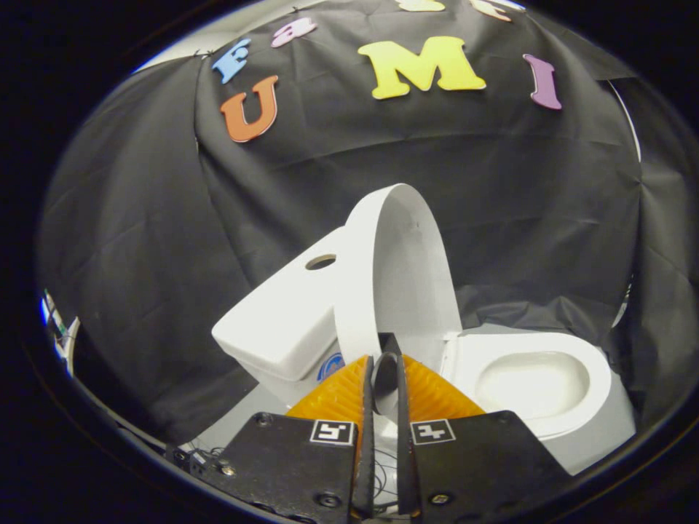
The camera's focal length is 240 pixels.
Prompt: Is distance camera to the creased black cloth wall seen at (512, 190) smaller than 30 centimetres?
a: No
b: Yes
Response: a: No

Prompt: What is the distance between the creased black cloth wall seen at (512, 190) and the point at (335, 101), measured point to point?
a: 150.7 centimetres
b: 289.0 centimetres
c: 78.6 centimetres
Response: c: 78.6 centimetres

Prompt: Please report the distance between the lens and the point at (312, 195).
a: 166.6 centimetres
b: 91.9 centimetres
c: 302.2 centimetres
d: 548.0 centimetres
Response: b: 91.9 centimetres

Prompt: Is the point at (208, 271) nearer to the point the photo was taken from than the point at (335, 101)?
a: Yes
b: No
Response: b: No

Prompt: Which of the two, the point at (523, 156) or the point at (280, 108), is further from the camera?
a: the point at (280, 108)
b: the point at (523, 156)
Response: a: the point at (280, 108)

Prompt: What's the distance from my viewpoint to the point at (553, 247)?
a: 111.8 centimetres
b: 73.4 centimetres
Response: b: 73.4 centimetres

